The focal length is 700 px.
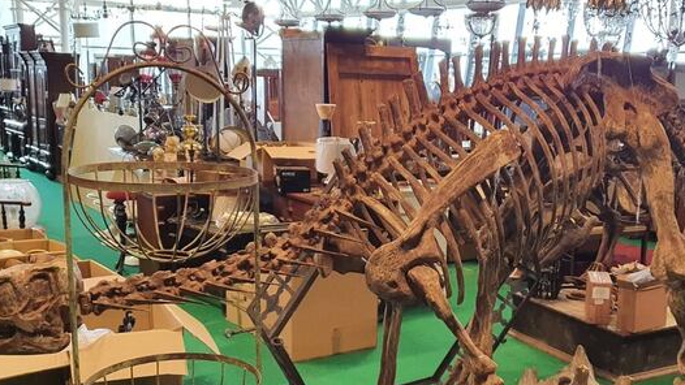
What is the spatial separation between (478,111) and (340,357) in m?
2.34

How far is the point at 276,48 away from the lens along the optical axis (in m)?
23.1

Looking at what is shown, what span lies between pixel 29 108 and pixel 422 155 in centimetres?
1118

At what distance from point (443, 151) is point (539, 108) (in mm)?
523

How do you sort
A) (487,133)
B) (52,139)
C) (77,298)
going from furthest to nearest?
(52,139) → (487,133) → (77,298)

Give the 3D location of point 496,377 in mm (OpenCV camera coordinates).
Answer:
(523, 629, 2314)

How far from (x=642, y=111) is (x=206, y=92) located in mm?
2914

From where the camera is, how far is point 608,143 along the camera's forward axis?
3.09 meters

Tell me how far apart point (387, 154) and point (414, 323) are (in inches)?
110

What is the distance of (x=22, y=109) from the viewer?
12786mm

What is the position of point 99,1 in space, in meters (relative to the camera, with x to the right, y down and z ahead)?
(-6.79, -5.36, 20.44)

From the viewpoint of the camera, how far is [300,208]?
545 centimetres

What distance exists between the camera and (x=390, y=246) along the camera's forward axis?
227 cm

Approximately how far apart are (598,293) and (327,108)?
8.60 ft

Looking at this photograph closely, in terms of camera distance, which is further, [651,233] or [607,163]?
[651,233]

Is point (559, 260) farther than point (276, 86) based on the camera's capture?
No

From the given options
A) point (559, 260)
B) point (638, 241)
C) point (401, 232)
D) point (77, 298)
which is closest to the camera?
point (77, 298)

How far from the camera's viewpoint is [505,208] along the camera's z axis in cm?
272

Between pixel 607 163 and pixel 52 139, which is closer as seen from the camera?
pixel 607 163

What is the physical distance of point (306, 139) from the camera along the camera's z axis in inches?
298

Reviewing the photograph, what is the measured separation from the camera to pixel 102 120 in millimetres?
8954

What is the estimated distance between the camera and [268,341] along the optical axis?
279 centimetres

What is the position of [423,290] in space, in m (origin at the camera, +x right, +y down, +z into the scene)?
(0.27, 0.32, 2.28)
